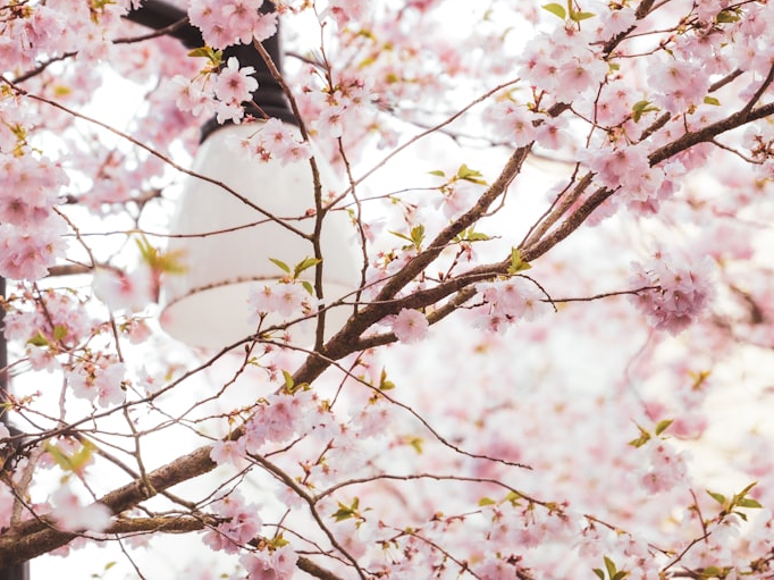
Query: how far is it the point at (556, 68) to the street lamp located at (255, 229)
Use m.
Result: 0.66
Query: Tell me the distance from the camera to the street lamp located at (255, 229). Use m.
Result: 2.81
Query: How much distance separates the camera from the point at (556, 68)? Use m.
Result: 2.49
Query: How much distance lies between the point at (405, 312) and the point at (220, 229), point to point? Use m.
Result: 0.45
